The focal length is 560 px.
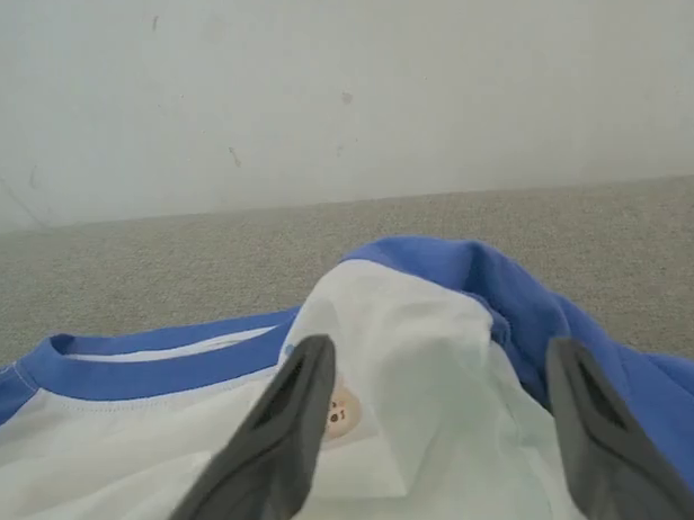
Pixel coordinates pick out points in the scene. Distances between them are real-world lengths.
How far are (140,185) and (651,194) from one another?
489mm

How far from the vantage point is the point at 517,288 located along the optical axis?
0.603ft

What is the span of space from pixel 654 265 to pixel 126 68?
47.2 cm

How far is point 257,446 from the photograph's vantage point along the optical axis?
8.4 cm

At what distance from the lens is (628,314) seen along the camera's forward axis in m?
0.255

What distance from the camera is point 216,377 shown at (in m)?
0.258

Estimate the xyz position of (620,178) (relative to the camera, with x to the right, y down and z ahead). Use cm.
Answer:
(25.1, -7.7, 48.5)

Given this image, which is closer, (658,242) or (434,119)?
(658,242)

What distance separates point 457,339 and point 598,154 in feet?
1.316

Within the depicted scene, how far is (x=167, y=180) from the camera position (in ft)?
1.971

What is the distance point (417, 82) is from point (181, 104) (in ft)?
0.717

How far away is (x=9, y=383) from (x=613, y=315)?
0.290m

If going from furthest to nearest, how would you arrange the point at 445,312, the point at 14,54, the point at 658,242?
1. the point at 14,54
2. the point at 658,242
3. the point at 445,312

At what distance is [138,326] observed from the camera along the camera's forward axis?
0.329 m

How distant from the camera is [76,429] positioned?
253 millimetres

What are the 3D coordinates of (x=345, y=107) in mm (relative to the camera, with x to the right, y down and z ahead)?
(-1, -136, 511)

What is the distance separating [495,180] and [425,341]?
1.304ft

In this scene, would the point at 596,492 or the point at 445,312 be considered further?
the point at 445,312

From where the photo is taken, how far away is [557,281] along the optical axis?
28.6 centimetres

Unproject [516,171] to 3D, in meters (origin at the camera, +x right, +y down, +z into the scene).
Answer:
(0.157, -0.083, 0.507)

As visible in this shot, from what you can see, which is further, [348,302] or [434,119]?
[434,119]

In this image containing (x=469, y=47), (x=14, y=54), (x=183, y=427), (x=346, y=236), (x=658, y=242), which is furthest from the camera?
(x=14, y=54)

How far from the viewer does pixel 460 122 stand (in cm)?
49.3
